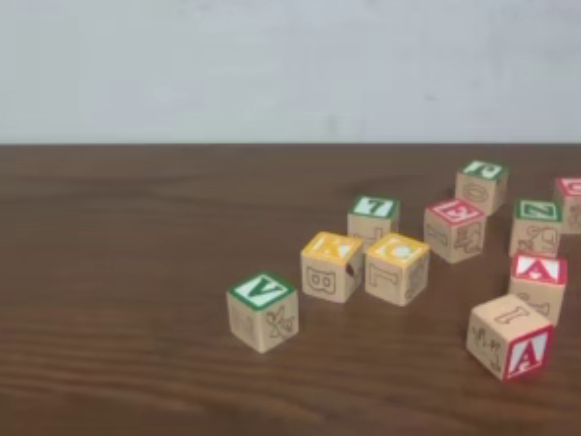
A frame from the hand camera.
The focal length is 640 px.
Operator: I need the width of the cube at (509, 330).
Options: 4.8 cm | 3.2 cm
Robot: 4.8 cm
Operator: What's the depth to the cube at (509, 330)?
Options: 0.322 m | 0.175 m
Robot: 0.322 m
